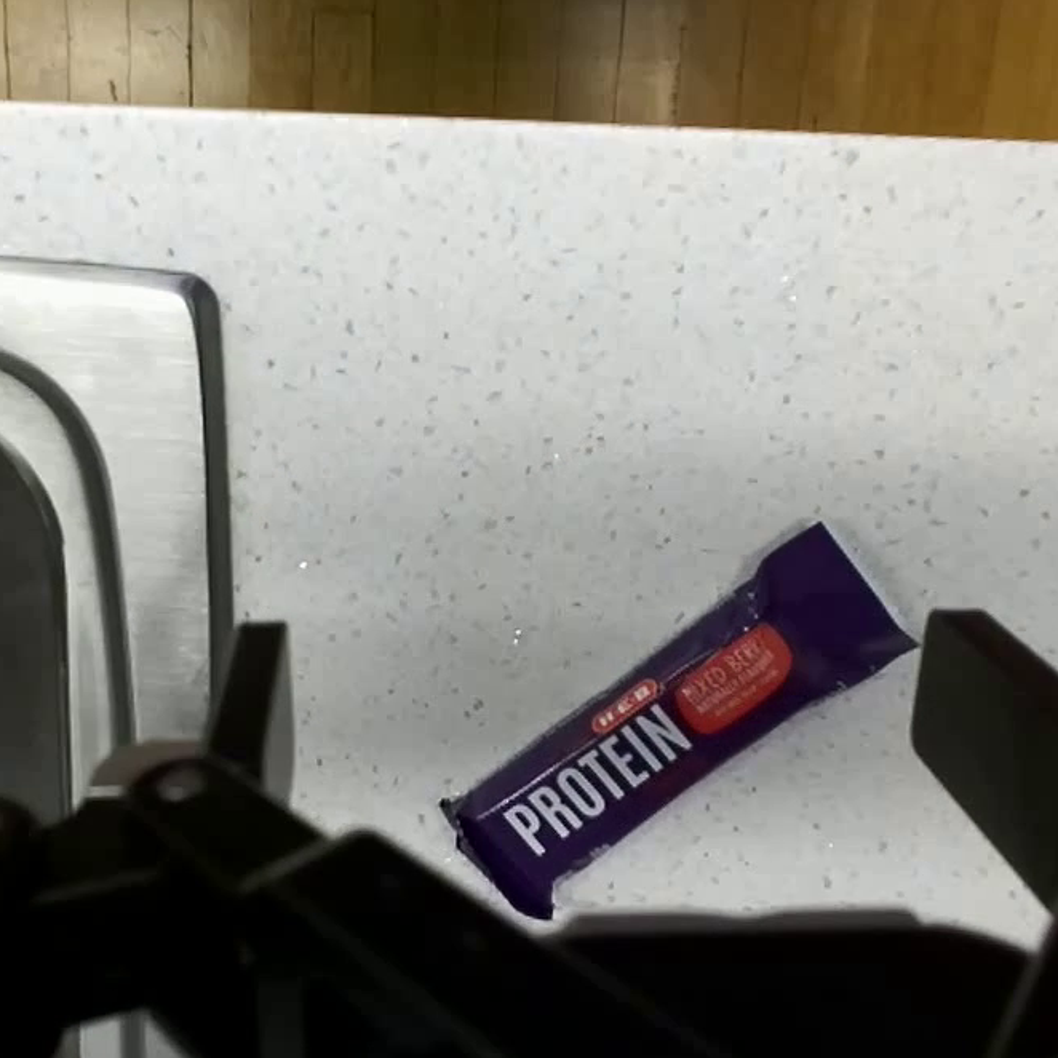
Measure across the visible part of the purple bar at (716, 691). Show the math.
Real size ≈ 13.7 cm
Opposite edges: (479, 866), (867, 581)
Apparent size = √((867 - 479)² + (866 - 581)²) = 481 px
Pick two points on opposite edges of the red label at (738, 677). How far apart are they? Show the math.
Real size ≈ 3.6 cm
Opposite edges: (683, 718), (786, 642)
Apparent size = √((786 - 683)² + (718 - 642)²) = 128 px
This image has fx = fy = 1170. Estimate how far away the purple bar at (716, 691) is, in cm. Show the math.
Depth = focal length · real size / apparent size = 1170 · 13.7 / 481 = 33.3 cm
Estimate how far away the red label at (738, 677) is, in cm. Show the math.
Depth = focal length · real size / apparent size = 1170 · 3.6 / 128 = 32.9 cm
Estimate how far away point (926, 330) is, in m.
0.318
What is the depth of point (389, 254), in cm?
31.5
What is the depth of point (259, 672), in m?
0.142
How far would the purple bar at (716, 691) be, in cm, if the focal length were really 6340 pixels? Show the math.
Depth = focal length · real size / apparent size = 6340 · 13.7 / 481 = 180.6 cm
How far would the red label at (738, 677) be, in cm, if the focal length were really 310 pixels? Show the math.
Depth = focal length · real size / apparent size = 310 · 3.6 / 128 = 8.7 cm
